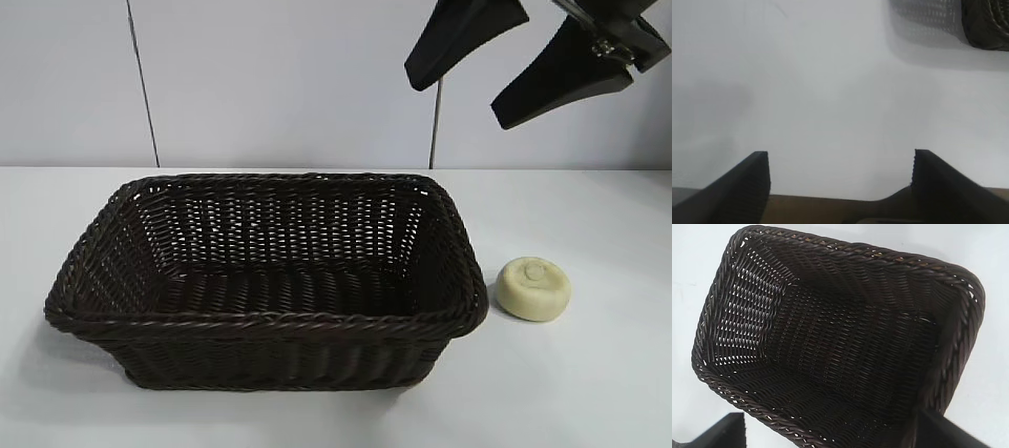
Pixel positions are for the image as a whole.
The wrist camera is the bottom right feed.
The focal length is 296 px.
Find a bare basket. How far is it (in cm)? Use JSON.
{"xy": [835, 369], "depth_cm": 36.7}
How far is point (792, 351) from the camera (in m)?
0.401
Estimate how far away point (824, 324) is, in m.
0.384
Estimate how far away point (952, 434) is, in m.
0.096
